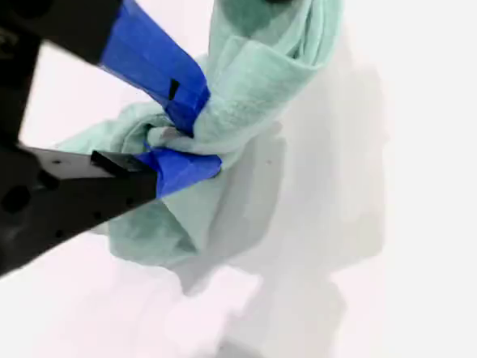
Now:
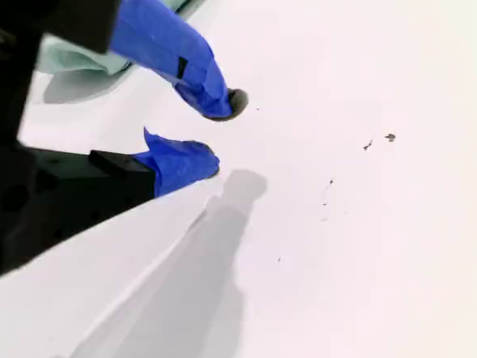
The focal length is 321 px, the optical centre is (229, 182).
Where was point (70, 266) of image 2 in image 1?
out of view
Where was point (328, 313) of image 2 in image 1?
out of view
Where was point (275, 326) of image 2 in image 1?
out of view
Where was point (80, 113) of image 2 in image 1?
[71, 300]
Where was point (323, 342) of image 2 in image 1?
out of view
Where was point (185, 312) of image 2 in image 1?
out of view
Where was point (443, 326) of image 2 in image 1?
out of view
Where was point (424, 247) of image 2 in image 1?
out of view
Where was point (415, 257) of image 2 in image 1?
out of view
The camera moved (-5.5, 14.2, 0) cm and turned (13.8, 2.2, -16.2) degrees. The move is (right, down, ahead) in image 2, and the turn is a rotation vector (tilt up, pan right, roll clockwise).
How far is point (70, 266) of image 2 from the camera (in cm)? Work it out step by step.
Match in image 1: out of view, so can't triangulate
Depth by eye ~ 12.3 cm
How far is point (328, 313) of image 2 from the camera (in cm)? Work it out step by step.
Match in image 1: out of view, so can't triangulate
Depth by eye ~ 7.6 cm
